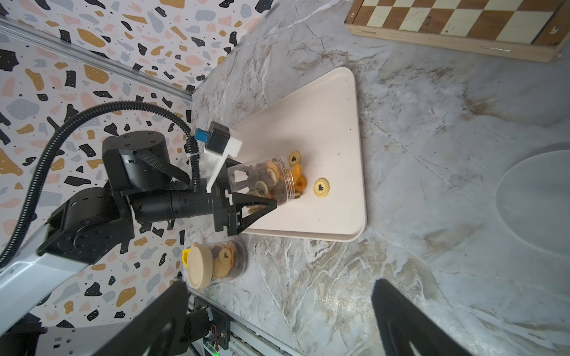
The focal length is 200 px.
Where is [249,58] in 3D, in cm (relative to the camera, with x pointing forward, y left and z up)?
(56.0, 8.8, 30.9)

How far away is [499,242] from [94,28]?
3.228ft

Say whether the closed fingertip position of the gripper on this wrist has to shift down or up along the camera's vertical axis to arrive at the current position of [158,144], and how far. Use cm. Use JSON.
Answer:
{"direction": "up", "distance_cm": 8.8}

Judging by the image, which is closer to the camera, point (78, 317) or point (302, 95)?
point (302, 95)

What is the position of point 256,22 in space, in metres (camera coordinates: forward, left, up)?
(0.582, 0.070, 0.420)

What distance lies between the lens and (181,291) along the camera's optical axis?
89 mm

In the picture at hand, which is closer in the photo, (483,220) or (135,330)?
(135,330)

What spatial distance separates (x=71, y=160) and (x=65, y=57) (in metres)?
0.31

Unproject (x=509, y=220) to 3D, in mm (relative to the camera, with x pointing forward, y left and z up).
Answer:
(194, -223, -40)

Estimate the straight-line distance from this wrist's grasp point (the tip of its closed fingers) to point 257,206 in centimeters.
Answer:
22.9

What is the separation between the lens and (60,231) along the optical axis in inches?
8.91

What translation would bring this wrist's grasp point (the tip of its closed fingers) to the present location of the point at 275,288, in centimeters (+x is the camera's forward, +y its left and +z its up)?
(30.7, 1.0, -16.0)

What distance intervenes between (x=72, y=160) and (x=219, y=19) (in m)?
0.62

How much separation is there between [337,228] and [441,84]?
22.4 centimetres

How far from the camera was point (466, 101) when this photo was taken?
0.23 m

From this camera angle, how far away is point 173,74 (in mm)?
784

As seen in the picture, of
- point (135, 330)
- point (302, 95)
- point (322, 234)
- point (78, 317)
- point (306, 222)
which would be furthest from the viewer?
point (78, 317)

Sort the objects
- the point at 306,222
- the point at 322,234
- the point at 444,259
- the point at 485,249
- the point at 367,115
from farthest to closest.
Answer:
the point at 306,222, the point at 322,234, the point at 367,115, the point at 444,259, the point at 485,249

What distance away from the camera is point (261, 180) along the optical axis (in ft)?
1.04

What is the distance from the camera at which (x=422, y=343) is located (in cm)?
6.4

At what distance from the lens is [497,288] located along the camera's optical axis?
0.20 metres

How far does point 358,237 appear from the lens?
0.29m

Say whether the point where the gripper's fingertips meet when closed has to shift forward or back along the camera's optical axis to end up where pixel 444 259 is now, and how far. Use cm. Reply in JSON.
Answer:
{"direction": "forward", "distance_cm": 13.0}

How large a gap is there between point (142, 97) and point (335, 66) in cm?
77.9

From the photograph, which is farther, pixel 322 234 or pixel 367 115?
pixel 322 234

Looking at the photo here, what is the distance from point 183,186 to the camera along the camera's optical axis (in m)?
0.29

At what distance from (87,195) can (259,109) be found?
36.3cm
